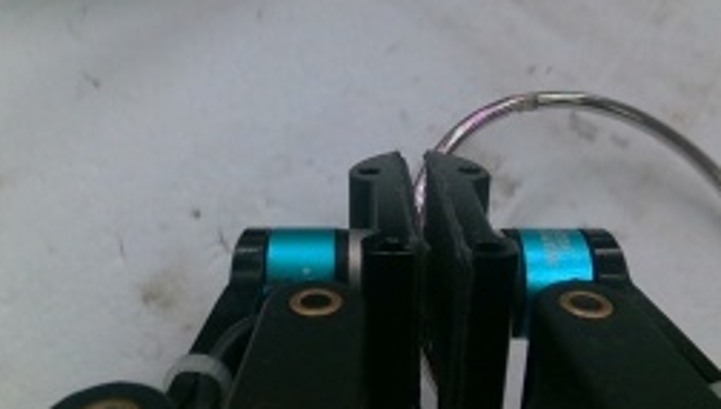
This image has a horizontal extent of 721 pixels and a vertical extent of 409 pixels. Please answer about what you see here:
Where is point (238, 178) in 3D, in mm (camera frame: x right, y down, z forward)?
(-28, -6, 141)

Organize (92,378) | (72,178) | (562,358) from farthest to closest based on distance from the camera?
1. (72,178)
2. (92,378)
3. (562,358)

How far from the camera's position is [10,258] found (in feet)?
0.416

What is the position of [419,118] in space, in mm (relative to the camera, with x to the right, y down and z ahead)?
(14, -21, 154)

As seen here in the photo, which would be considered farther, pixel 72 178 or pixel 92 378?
pixel 72 178

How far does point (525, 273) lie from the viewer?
8.3cm

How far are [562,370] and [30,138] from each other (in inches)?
5.03

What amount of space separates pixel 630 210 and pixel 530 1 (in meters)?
0.070

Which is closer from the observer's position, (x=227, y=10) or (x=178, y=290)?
(x=178, y=290)

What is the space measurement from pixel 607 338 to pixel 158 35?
0.136 meters

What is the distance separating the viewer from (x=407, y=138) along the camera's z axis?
0.493ft

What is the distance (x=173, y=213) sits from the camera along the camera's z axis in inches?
5.33

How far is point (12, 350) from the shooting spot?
118 mm

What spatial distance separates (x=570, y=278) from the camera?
0.273 ft

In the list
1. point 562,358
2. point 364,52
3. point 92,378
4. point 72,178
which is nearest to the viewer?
point 562,358

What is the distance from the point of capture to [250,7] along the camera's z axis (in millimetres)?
169

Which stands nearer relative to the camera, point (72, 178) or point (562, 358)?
point (562, 358)

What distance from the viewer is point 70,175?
13.8cm

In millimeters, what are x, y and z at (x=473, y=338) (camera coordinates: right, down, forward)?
(15, 18, 82)

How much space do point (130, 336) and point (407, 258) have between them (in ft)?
0.221

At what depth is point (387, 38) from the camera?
0.547 feet

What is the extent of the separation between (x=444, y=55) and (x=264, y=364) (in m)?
0.121

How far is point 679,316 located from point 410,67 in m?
0.086
